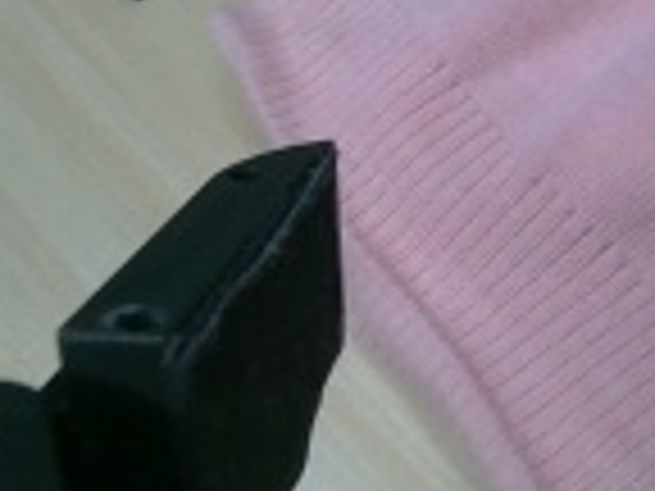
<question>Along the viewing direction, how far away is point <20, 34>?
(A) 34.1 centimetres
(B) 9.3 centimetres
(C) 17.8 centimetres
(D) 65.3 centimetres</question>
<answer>(A) 34.1 centimetres</answer>
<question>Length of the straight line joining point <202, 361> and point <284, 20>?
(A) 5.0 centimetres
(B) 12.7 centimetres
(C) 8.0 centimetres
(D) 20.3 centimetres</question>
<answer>(D) 20.3 centimetres</answer>
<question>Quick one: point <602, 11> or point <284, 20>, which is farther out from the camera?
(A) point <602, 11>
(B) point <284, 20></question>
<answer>(B) point <284, 20></answer>
